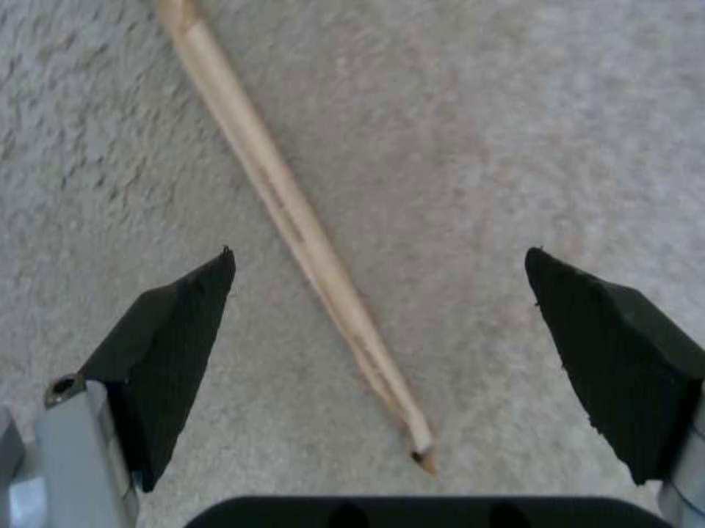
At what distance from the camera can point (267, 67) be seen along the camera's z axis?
0.494 ft

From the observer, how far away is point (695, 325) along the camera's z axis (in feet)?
0.670

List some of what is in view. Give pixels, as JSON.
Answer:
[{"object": "stick", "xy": [294, 220]}]

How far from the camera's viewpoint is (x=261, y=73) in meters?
0.151
